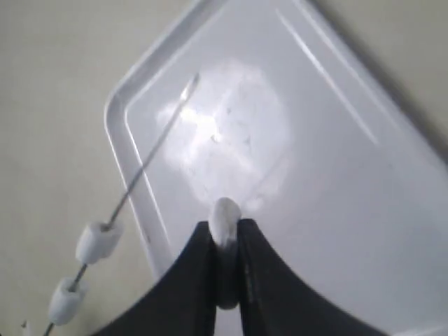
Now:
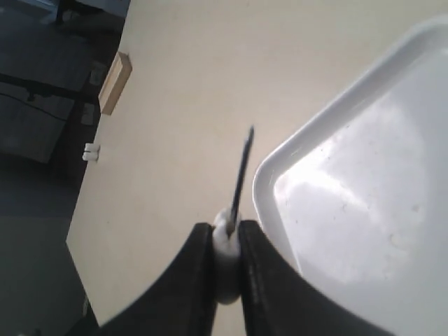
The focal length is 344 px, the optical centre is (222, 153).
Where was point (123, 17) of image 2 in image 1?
out of view
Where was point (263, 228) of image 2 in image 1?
[116, 153]
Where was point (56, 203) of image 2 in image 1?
out of view
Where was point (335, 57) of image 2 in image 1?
out of view
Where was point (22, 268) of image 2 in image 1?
out of view
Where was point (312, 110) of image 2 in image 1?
[156, 36]
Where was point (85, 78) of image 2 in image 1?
out of view
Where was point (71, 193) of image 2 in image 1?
out of view
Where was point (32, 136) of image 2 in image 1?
out of view
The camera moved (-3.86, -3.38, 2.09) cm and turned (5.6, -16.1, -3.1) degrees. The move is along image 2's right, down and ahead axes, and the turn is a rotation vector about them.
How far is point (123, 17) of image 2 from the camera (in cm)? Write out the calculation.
Same point in image 1: out of view, so can't triangulate
Depth by eye ≈ 148.6 cm
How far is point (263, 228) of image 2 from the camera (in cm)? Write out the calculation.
Same point in image 1: (116, 153)
Lens distortion: small
Without the rotation = (116, 153) rotated by (-5.6, 16.1, 3.1) degrees = (215, 183)
Shift in x = 215 - 263 = -48 px
Pixels from centre = 215 - 222 = -7 px
Depth = (focal length * move right - pixels from centre * move ahead) / shift = (344 * (-3.86) - (-7) * 2.09) / (-48) = (-1327.84 - (-14.63)) / (-48) = -1313.21 / (-48) = 27.4 cm
